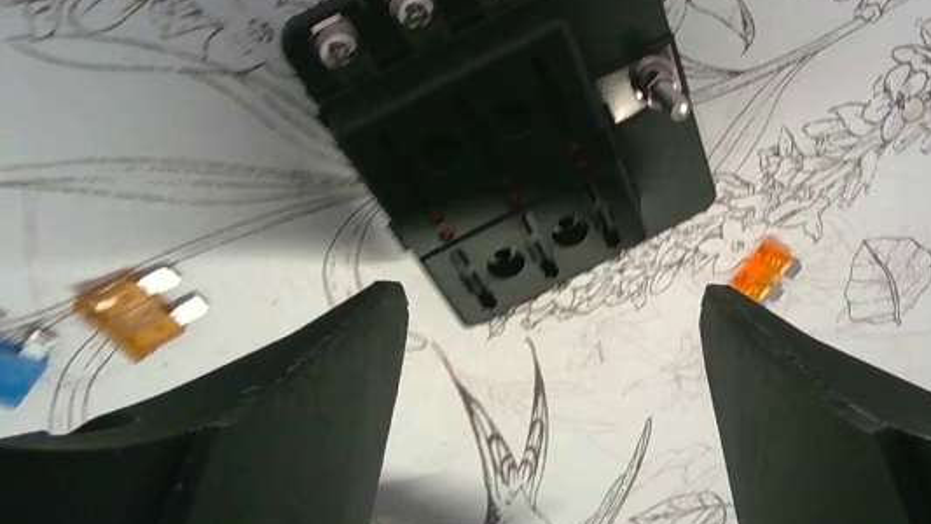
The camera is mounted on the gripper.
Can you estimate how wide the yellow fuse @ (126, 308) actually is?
~20 millimeters
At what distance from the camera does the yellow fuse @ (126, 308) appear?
~143 millimeters
